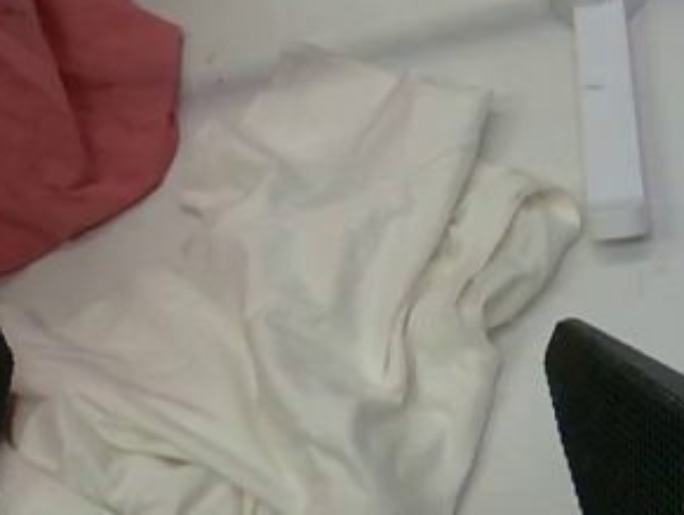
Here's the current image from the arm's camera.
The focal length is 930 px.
- please estimate depth for pixel (210,50)
[a] 0.447 metres
[b] 0.691 metres
[c] 1.069 metres
[d] 0.289 metres
- b
- How distant is pixel (48,462) from pixel (210,50)?
[a] 0.511 metres
[b] 0.797 metres
[c] 0.328 metres
- c
- How far off is pixel (52,370) from whoever took this picture?
[a] 0.557 metres
[b] 1.068 metres
[c] 0.151 metres
[d] 0.290 metres
- a
- Say how far pixel (485,231) is from pixel (156,346).
[a] 0.788 metres
[b] 0.107 metres
[c] 0.208 metres
[d] 0.405 metres
- c
- Depth estimate for pixel (15,233), please.
[a] 0.636 metres
[b] 0.988 metres
- a
- Which is nearer to the camera, would you say: pixel (617,471) or pixel (156,346)?
[a] pixel (156,346)
[b] pixel (617,471)
- b
- How far is it from pixel (617,471) over to pixel (15,233)?
[a] 0.578 metres
[b] 0.395 metres
- a
